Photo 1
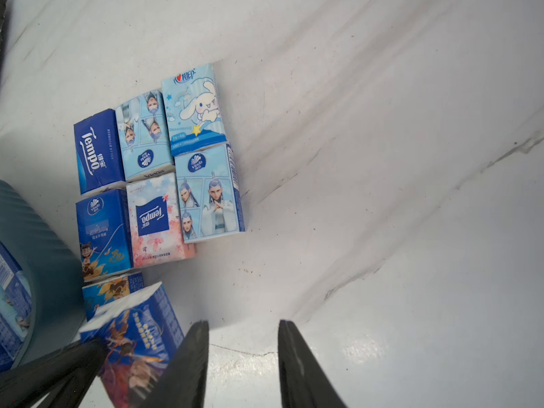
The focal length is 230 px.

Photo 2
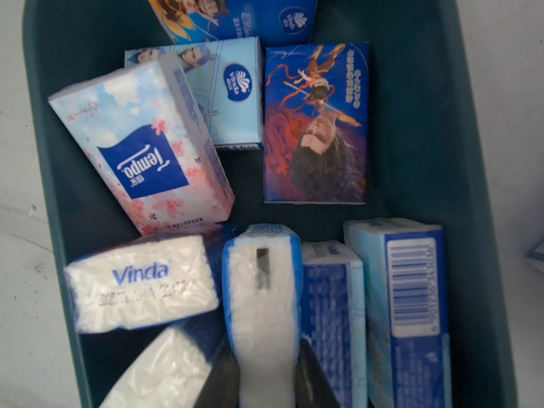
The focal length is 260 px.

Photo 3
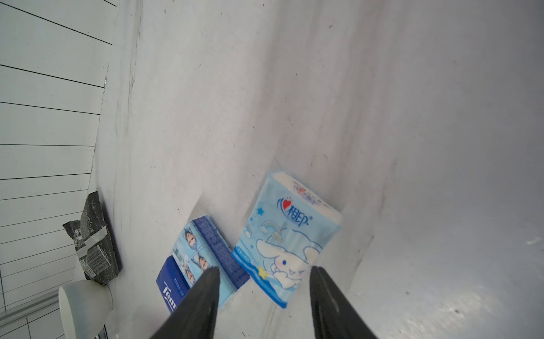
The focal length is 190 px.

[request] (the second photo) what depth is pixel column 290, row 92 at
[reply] Pixel column 290, row 92 appears at a camera distance of 5.2 in.
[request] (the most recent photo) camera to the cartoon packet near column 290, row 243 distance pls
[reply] The camera sees the cartoon packet near column 290, row 243 at a depth of 4.7 in.
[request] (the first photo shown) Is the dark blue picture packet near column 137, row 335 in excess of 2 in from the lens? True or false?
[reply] true
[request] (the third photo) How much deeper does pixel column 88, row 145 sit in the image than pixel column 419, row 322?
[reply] The front-to-back separation from pixel column 419, row 322 back to pixel column 88, row 145 is 12.5 in.
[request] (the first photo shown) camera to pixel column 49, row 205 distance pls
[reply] Pixel column 49, row 205 lies at roughly 9.5 in from the camera.
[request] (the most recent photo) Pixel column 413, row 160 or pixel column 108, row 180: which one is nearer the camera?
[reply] Depth-wise, of pixel column 413, row 160 and pixel column 108, row 180, the nearer is pixel column 413, row 160.
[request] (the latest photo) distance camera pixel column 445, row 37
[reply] The image puts pixel column 445, row 37 at a depth of 3.6 in.
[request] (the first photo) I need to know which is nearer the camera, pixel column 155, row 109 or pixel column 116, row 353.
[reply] In the depth comparison of pixel column 155, row 109 and pixel column 116, row 353, the closer one is pixel column 116, row 353.
